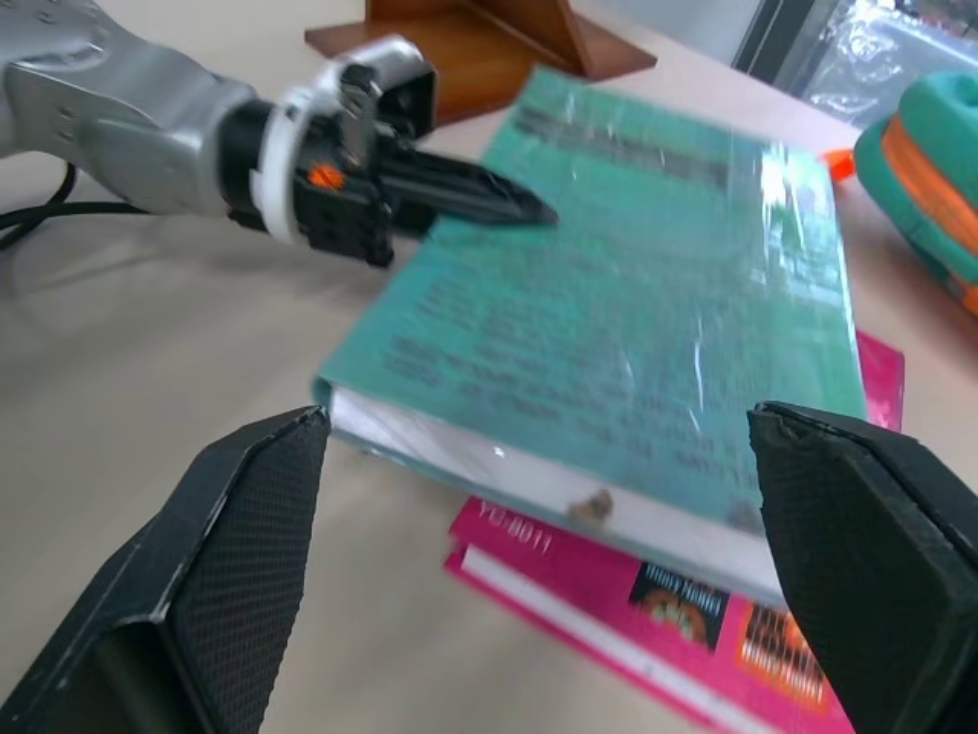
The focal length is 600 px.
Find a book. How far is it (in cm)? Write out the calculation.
Location: (572, 370)
Opposite edges: (426, 242), (865, 411)
Apparent size = √((865 - 426)² + (411 - 242)²) = 470 px
Actual size ≈ 16.7 cm
Distance from the camera = focal length · actual size / apparent size = 600 · 16.7 / 470 = 21.3 cm
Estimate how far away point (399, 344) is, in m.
0.20
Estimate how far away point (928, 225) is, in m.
0.33
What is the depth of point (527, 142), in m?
0.29
